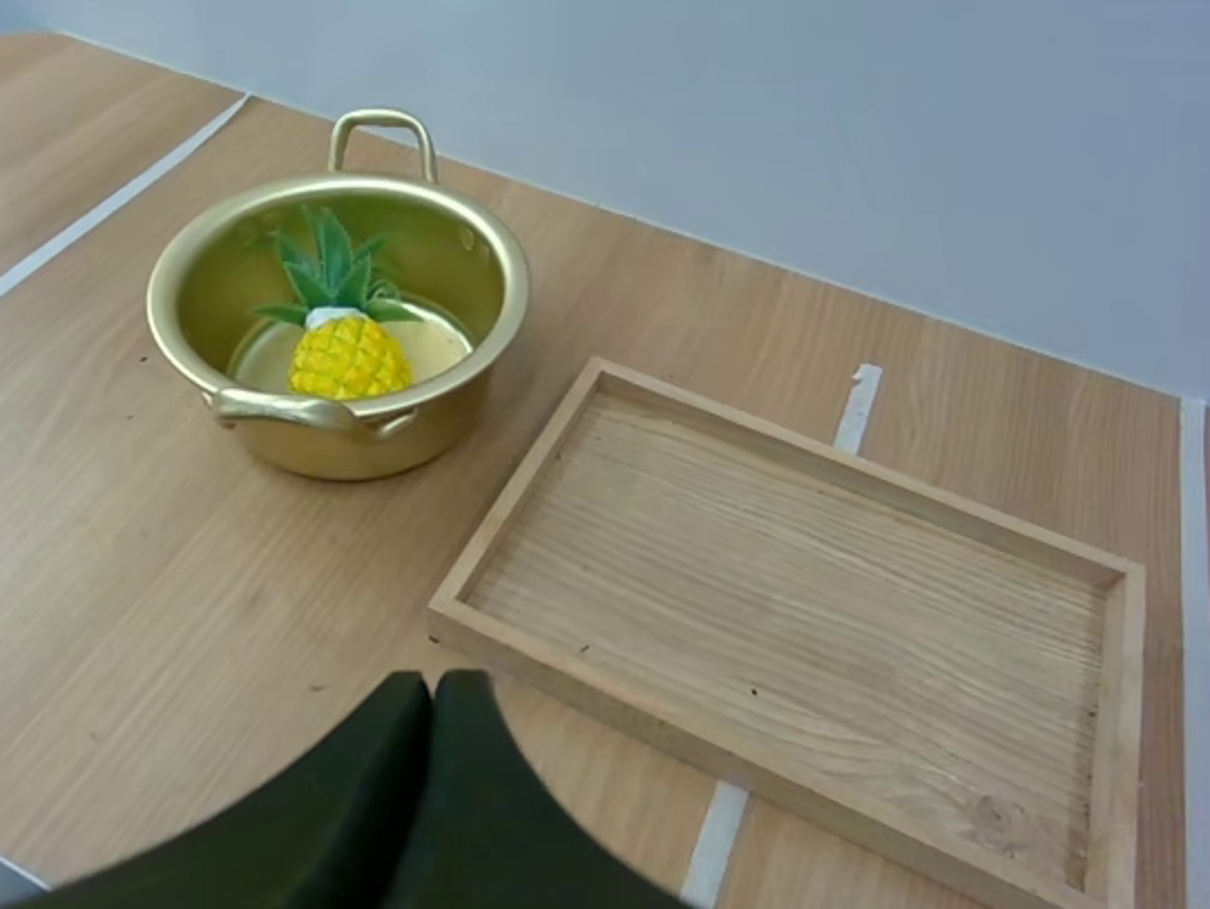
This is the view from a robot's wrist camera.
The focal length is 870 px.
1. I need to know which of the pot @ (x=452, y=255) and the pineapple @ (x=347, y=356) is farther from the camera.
the pot
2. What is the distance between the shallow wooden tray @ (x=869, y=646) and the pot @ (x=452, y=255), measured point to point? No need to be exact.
approximately 10in
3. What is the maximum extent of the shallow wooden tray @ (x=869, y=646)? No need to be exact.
approximately 10in
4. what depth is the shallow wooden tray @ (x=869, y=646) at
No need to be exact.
approximately 14in
